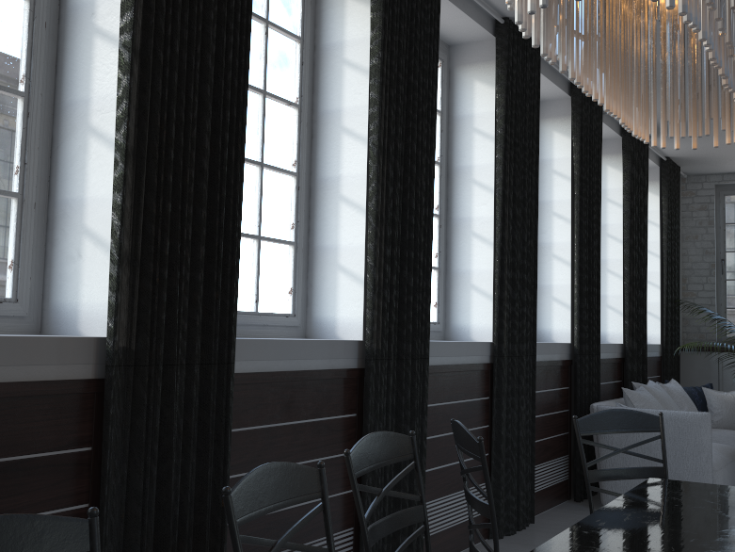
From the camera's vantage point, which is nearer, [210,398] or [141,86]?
[141,86]

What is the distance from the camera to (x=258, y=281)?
386cm

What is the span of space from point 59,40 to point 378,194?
5.31ft

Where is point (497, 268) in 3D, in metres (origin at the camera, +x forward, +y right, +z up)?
(5.26, 0.82, 0.04)

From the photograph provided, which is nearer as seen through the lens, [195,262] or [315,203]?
[195,262]

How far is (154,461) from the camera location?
9.01 feet

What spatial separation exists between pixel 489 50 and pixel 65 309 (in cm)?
358

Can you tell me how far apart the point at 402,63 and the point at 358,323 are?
4.40 feet

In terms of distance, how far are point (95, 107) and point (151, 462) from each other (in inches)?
47.2

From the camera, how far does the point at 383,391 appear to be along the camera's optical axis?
4.01m

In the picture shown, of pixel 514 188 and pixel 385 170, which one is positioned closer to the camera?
pixel 385 170

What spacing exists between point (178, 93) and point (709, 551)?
2166 mm

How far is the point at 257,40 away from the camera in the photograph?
154 inches

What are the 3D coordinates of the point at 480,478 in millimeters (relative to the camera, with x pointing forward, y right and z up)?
(5106, 690, -1231)

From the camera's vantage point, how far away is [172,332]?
2814 millimetres

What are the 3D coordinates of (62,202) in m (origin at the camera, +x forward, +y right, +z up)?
(2.87, -1.05, 0.25)

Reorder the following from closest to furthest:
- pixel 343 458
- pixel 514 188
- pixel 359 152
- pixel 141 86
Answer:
1. pixel 141 86
2. pixel 343 458
3. pixel 359 152
4. pixel 514 188

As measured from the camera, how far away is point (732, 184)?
1019cm

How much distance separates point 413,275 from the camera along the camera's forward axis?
427 centimetres

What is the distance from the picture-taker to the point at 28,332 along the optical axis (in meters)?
2.83

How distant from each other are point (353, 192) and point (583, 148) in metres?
3.22

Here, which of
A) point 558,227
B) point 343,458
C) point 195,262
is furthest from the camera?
point 558,227

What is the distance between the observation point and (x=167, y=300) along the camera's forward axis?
2827mm
